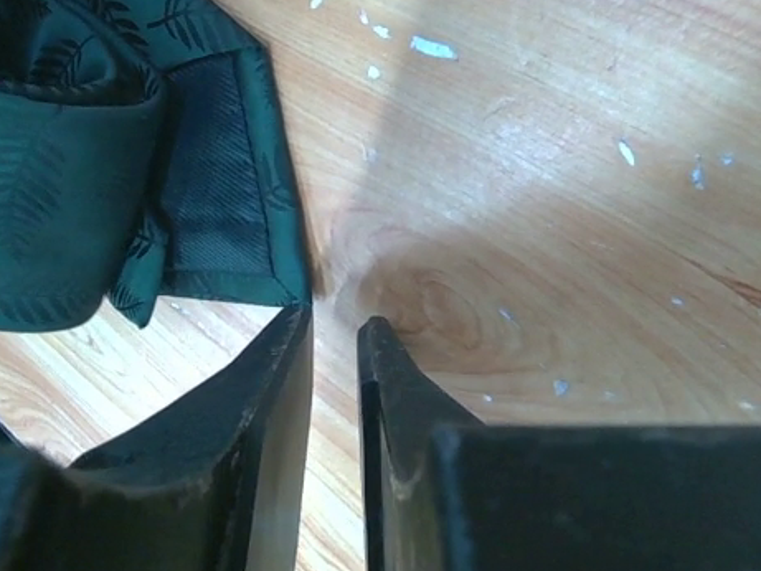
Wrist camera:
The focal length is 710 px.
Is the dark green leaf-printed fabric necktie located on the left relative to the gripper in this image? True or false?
true
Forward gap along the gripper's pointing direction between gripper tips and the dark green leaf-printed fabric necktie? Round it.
about 1 inch
